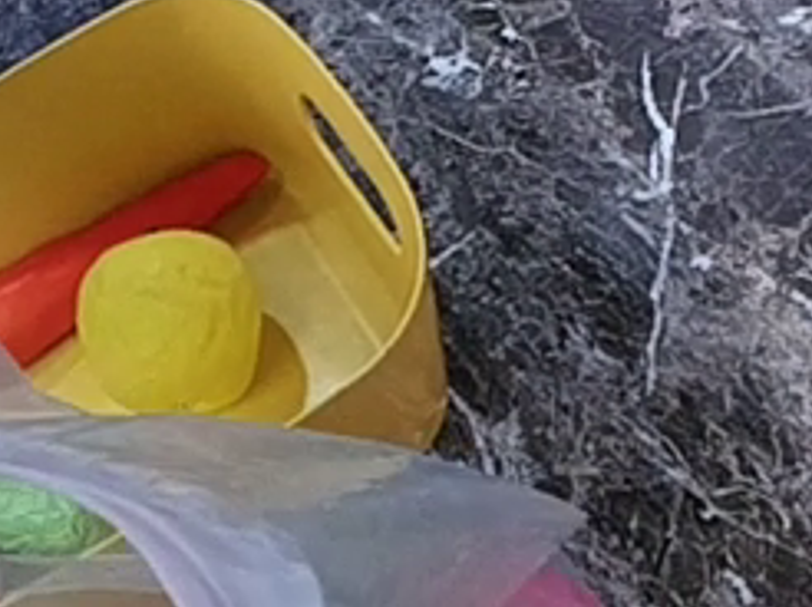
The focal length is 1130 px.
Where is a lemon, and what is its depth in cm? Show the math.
Location: (169, 305)
Edges: (77, 321), (259, 321)
Apparent size = 259 - 77 = 182 px
Physical size ≈ 7.2 cm
Distance from the camera = focal length * physical size / apparent size = 1130 * 7.2 / 182 = 44.7 cm
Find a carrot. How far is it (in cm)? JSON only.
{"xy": [24, 305], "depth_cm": 50.2}
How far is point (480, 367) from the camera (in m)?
0.457
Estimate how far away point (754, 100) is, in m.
0.470
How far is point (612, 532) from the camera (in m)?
0.406
